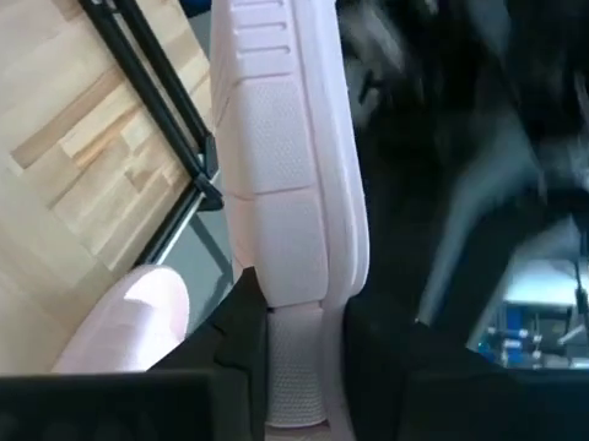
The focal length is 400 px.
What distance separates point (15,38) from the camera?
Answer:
approximately 41.2 cm
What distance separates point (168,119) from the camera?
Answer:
approximately 60.2 cm
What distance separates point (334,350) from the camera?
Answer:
approximately 9.0 cm
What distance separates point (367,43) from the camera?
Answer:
approximately 13.0 cm
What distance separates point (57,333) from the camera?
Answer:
approximately 29.5 cm
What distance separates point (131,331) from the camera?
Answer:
approximately 29.9 cm
